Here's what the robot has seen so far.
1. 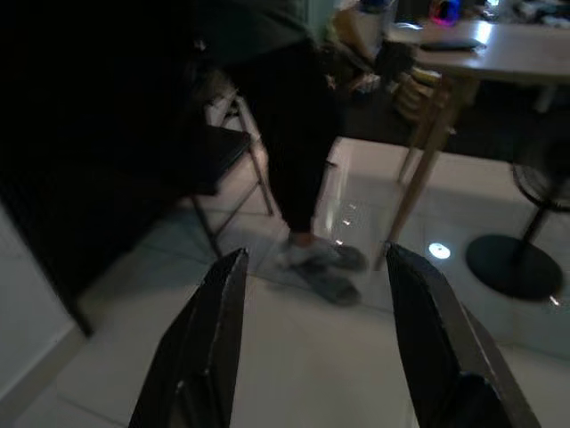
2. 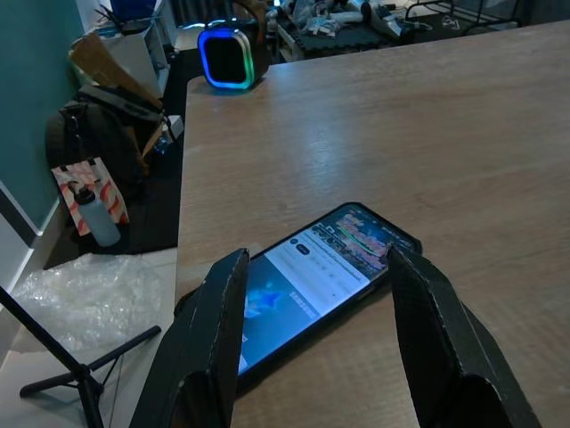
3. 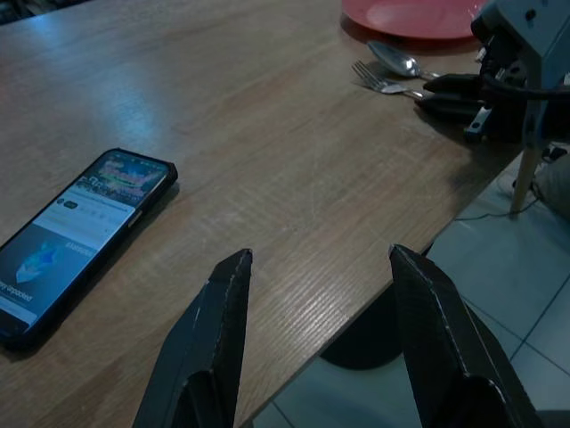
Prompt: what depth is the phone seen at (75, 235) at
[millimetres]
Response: 242

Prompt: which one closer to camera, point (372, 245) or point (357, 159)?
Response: point (372, 245)

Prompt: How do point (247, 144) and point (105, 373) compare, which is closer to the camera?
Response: point (105, 373)

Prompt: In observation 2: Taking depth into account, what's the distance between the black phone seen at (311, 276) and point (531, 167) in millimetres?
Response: 227

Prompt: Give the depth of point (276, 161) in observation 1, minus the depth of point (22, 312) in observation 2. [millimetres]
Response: 285

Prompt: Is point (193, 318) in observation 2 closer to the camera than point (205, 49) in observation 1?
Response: Yes

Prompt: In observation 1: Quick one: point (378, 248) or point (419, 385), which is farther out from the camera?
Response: point (378, 248)

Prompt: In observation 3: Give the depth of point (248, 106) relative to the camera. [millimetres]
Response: 350

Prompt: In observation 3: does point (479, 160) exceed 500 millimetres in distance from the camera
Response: No

